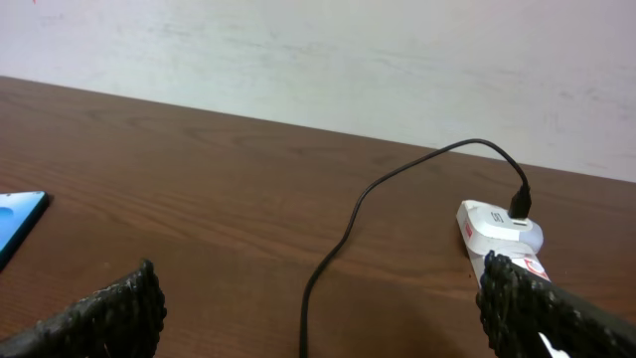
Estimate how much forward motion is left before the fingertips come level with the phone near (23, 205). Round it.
~23 cm
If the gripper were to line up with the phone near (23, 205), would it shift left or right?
left
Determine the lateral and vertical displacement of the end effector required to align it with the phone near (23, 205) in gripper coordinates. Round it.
left by 32 cm, then down by 10 cm
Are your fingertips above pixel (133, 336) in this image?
yes
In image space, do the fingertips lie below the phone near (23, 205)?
yes
